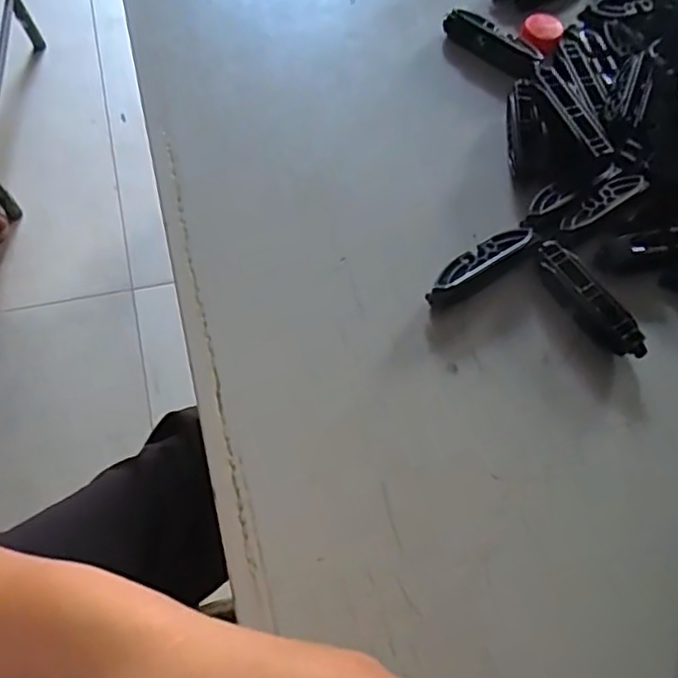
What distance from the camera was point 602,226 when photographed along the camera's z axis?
1.271 ft

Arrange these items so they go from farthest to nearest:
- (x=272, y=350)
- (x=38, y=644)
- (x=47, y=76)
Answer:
(x=47, y=76) → (x=272, y=350) → (x=38, y=644)

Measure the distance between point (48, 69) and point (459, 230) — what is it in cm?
110.9

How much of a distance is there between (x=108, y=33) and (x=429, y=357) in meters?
1.147

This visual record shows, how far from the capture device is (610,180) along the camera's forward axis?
1.327 ft

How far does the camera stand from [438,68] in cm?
46.3

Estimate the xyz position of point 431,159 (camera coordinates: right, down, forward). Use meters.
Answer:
(0.060, -0.117, 0.429)

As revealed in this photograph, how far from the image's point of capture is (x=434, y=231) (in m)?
0.396

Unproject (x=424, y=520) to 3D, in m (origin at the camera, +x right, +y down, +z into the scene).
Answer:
(0.041, 0.087, 0.316)

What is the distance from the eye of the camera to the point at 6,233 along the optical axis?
103.4 centimetres

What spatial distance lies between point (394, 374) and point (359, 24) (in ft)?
0.910

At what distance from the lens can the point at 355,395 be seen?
13.36 inches

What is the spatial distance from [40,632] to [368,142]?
33.7 centimetres

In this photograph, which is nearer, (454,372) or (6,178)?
(454,372)

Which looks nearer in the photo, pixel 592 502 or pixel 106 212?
pixel 592 502

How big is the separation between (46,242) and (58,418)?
29.2cm

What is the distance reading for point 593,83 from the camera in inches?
17.40

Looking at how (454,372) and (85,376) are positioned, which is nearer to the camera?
(454,372)

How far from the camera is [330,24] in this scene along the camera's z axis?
476 millimetres

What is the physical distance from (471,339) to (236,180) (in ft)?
0.571

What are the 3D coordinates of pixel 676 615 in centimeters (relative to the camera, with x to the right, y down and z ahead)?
(15.5, 12.7, 30.2)

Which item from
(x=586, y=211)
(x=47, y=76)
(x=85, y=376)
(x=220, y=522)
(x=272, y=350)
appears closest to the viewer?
(x=220, y=522)

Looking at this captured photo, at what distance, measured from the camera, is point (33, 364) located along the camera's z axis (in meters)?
0.938
